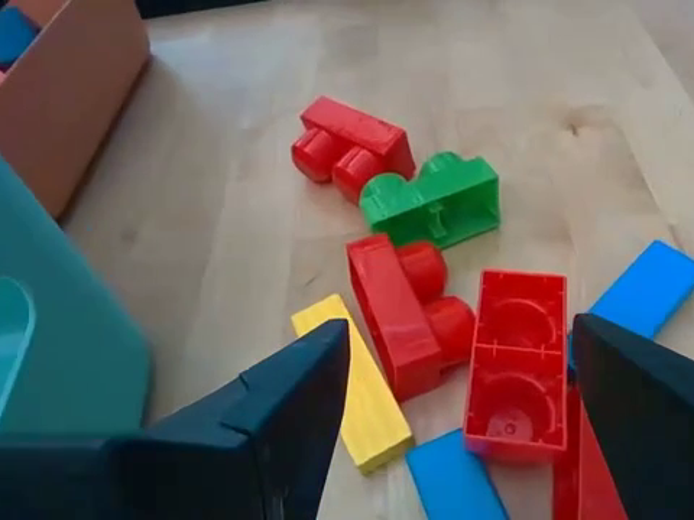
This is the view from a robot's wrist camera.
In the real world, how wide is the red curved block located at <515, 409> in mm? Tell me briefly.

31 mm or so.

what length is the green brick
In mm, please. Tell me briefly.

About 62 mm, I think.

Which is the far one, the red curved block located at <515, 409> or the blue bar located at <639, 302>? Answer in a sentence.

The blue bar, it's more distant.

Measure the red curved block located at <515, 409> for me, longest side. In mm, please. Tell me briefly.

Around 66 mm, longest side.

